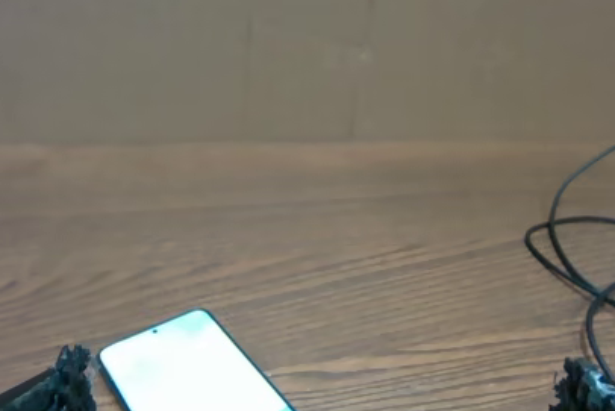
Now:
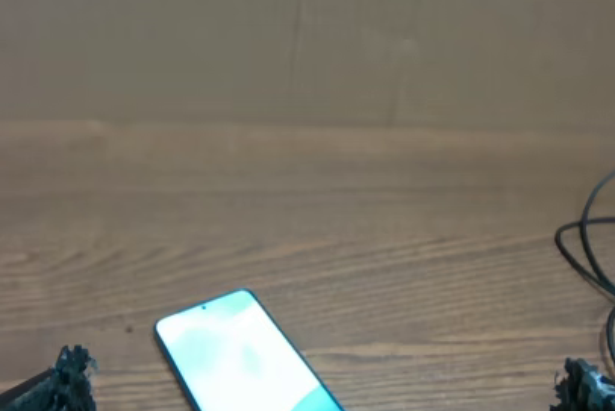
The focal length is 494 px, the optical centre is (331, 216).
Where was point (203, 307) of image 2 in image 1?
[154, 330]
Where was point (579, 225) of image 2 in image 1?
[547, 226]
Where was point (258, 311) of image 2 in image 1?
[216, 332]
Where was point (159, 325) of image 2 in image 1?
[104, 354]
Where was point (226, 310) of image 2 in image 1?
[180, 332]
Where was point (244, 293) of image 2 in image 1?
[200, 313]
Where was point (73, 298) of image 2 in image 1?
[4, 330]
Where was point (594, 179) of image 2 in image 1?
[557, 182]
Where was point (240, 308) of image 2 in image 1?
[195, 330]
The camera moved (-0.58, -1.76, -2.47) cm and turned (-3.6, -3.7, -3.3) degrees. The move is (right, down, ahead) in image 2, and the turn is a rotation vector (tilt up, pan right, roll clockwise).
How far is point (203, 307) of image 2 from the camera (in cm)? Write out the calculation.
In image 1: (154, 330)
Lens distortion: small
With the camera's turn undone = (154, 330) rotated by (3.6, 3.7, 3.3) degrees = (186, 287)
Shift in y = 287 - 307 = -20 px
Pixels from centre = 287 - 216 = 71 px
Depth = (focal length * move down - pixels from centre * move ahead) / shift = (494 * (-1.76) - 71 * (-2.47)) / (-20) = (-869.44 - (-175.37)) / (-20) = -694.07 / (-20) = 34.7 cm
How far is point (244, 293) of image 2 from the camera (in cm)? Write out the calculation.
In image 1: (200, 313)
Lens distortion: small
With the camera's turn undone = (200, 313) rotated by (3.6, 3.7, 3.3) degrees = (230, 273)
Shift in y = 273 - 293 = -20 px
Pixels from centre = 273 - 216 = 57 px
Depth = (focal length * move down - pixels from centre * move ahead) / shift = (494 * (-1.76) - 57 * (-2.47)) / (-20) = (-869.44 - (-140.79)) / (-20) = -728.65 / (-20) = 36.4 cm
